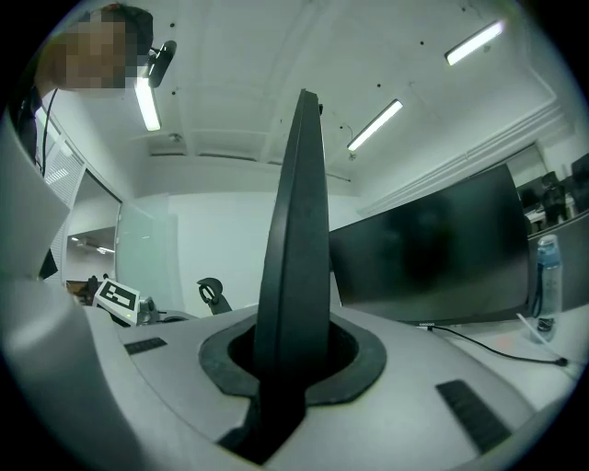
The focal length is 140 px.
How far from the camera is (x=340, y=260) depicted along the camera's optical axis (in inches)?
21.09

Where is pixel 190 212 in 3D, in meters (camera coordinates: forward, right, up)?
(1.916, -1.700, 0.354)

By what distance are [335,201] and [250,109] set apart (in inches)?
107.21

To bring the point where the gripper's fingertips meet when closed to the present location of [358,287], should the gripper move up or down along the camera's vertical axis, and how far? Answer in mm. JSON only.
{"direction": "down", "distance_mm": 148}

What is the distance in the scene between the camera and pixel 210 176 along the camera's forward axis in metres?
2.245

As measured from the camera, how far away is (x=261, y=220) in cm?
240.4

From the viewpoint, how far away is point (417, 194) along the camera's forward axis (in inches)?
89.81

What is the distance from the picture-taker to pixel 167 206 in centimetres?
175.0

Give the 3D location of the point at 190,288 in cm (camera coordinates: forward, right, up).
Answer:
(160.0, -149.3, -76.7)

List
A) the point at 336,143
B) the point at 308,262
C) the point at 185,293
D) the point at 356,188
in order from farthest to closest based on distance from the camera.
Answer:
the point at 356,188
the point at 336,143
the point at 185,293
the point at 308,262

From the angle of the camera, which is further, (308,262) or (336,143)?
(336,143)

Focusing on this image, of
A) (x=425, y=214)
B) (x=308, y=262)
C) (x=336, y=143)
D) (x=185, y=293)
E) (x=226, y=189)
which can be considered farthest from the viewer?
(x=336, y=143)

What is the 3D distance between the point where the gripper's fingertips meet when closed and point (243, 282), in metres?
2.121

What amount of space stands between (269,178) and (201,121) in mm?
1693

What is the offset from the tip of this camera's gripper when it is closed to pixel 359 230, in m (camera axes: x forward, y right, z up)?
(0.361, 0.231, 0.065)

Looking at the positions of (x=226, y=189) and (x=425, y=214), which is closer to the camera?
(x=425, y=214)

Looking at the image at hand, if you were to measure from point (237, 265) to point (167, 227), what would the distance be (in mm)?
1264

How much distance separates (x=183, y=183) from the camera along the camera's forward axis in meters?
1.983

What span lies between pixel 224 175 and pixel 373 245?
9.172 ft

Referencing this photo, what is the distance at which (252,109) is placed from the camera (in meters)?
1.768

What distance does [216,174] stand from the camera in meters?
2.313

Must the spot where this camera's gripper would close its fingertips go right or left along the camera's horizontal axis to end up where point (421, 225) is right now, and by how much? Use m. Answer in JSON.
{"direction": "right", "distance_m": 0.362}

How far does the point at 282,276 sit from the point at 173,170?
3204 millimetres

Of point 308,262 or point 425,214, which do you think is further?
point 425,214

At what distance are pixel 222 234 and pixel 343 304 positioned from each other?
2057mm

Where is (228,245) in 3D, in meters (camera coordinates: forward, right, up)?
(2.031, -1.051, -0.175)

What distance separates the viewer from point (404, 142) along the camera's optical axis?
227.5 centimetres
